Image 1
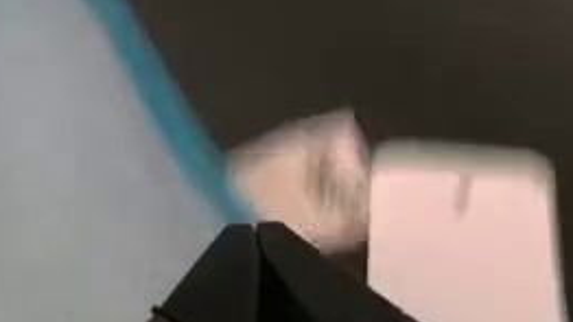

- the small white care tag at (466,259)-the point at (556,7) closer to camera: the small white care tag at (466,259)
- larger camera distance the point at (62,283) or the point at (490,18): the point at (490,18)
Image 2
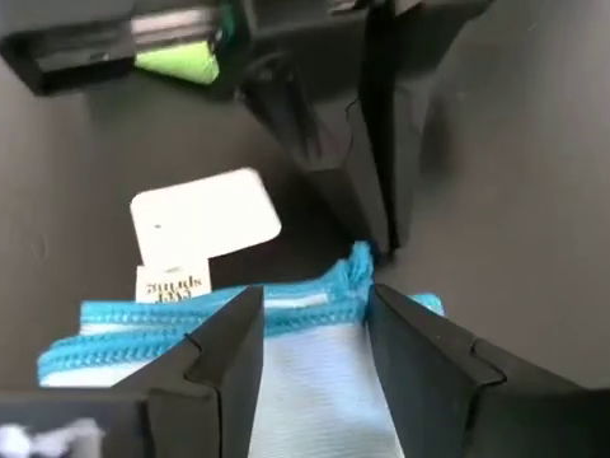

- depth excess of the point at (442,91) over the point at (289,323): 0.08 m
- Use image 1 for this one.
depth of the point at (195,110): 0.16 m
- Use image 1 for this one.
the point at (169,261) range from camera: 0.14 m
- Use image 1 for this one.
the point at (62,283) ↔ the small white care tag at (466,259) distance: 0.08 m
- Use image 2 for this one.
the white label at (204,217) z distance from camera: 0.16 m
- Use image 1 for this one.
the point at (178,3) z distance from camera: 0.18 m
